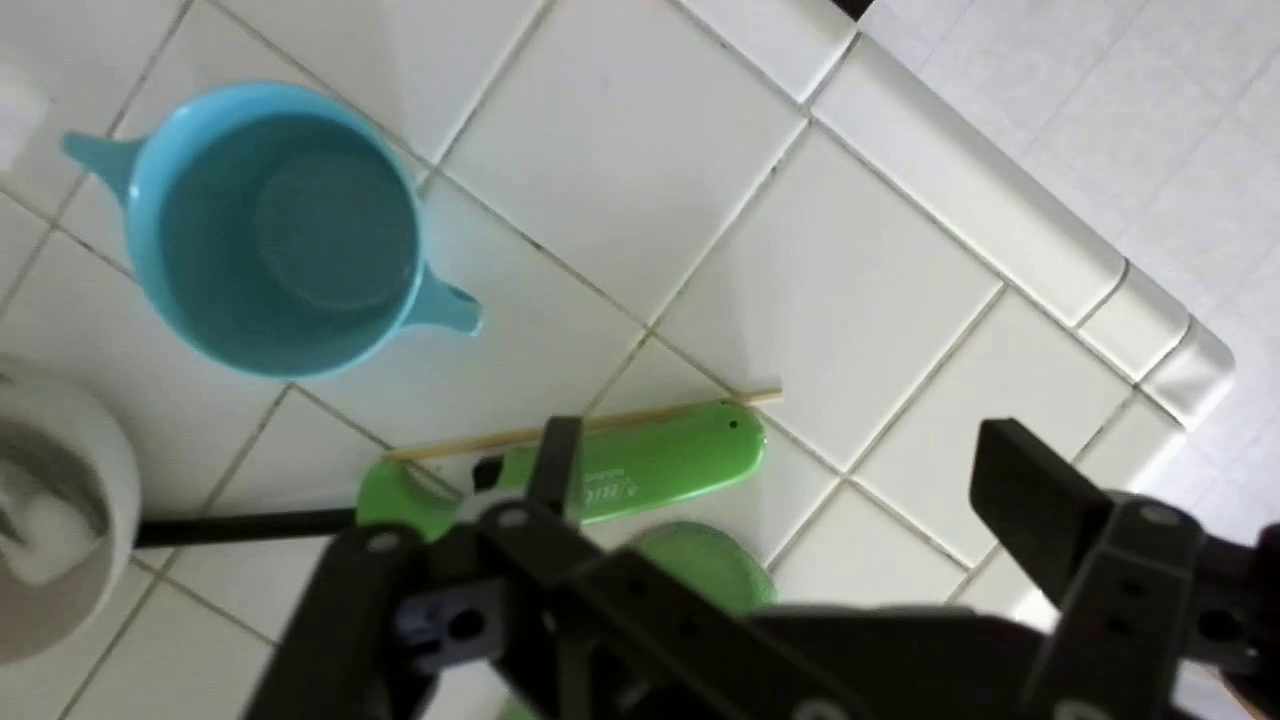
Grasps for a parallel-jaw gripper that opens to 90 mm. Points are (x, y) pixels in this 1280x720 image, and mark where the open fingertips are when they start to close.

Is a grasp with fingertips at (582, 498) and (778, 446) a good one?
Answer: Yes

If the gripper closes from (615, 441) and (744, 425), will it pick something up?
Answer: No

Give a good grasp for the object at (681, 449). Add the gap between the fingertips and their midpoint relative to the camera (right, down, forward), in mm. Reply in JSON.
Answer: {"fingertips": [[663, 400], [684, 510]], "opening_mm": 52, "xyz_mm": [14, 41, 324]}

